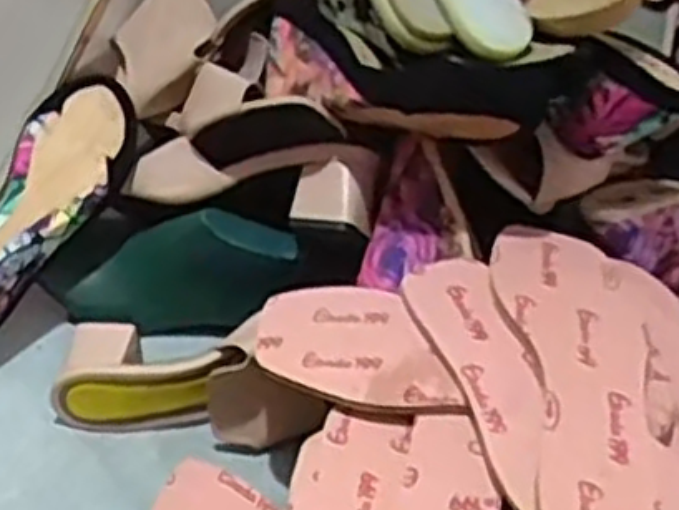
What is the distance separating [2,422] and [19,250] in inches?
4.77

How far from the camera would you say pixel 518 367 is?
0.59m

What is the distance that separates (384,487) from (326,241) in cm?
20.8

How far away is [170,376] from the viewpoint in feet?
2.29

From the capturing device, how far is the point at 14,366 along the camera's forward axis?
0.75 metres

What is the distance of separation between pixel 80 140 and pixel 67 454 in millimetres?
222

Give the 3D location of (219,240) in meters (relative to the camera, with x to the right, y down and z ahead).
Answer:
(-0.087, -0.011, 0.750)

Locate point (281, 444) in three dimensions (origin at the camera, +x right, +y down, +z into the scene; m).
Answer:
(-0.040, 0.129, 0.713)

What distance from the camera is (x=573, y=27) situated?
2.190 feet

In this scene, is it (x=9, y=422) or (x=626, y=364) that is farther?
(x=9, y=422)

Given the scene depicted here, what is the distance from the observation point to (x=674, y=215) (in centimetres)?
76.8

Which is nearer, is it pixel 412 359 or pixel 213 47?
pixel 412 359

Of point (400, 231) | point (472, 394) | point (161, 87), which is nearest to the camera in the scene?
point (472, 394)

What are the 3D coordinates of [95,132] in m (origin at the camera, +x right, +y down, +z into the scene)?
(-0.178, -0.090, 0.744)

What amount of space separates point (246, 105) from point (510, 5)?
18.5 cm

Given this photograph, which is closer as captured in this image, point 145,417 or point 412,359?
point 412,359

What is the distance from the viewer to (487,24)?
667mm

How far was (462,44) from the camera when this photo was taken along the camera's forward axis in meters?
0.67

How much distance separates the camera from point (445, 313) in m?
0.64

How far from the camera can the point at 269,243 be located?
0.76 meters

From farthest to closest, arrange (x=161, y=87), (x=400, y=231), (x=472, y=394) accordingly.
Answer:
(x=161, y=87) → (x=400, y=231) → (x=472, y=394)

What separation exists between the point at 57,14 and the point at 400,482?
1.479 feet

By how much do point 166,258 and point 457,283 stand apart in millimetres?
226
